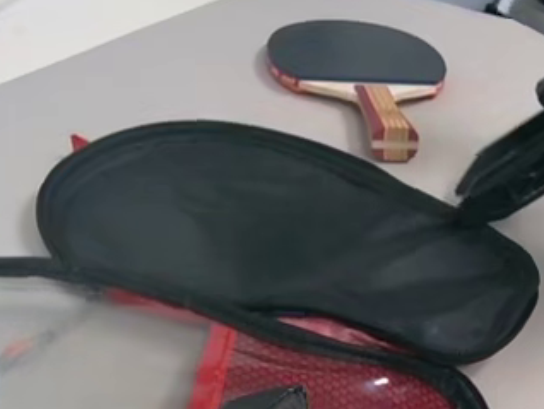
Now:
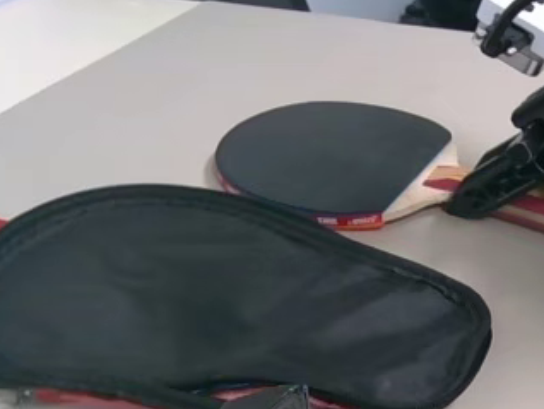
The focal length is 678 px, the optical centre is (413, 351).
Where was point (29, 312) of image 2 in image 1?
[107, 222]
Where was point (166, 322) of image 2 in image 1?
[232, 249]
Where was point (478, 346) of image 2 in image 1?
[524, 305]
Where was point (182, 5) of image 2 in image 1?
out of view
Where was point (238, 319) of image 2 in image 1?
[299, 255]
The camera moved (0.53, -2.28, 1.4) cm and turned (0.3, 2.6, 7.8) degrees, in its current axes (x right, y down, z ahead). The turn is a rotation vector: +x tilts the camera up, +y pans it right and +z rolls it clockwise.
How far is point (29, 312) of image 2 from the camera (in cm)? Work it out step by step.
Same point in image 1: (107, 222)
Lens distortion: small
With the camera's turn undone = (107, 222) rotated by (-0.3, -2.6, -7.8) degrees = (55, 269)
Disparity in y = 269 - 312 = -43 px
Pixels from centre = 269 - 351 = -82 px
Depth = (focal length * move down - pixels from centre * move ahead) / disparity = (678 * (-2.28) - (-82) * 1.4) / (-43) = (-1545.84 - (-114.8)) / (-43) = -1431.04 / (-43) = 33.3 cm
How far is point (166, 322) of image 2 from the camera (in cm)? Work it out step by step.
Same point in image 1: (232, 249)
Lens distortion: small
With the camera's turn undone = (232, 249) rotated by (-0.3, -2.6, -7.8) degrees = (187, 279)
Disparity in y = 279 - 322 = -43 px
Pixels from centre = 279 - 351 = -72 px
Depth = (focal length * move down - pixels from centre * move ahead) / disparity = (678 * (-2.28) - (-72) * 1.4) / (-43) = (-1545.84 - (-100.8)) / (-43) = -1445.04 / (-43) = 33.6 cm
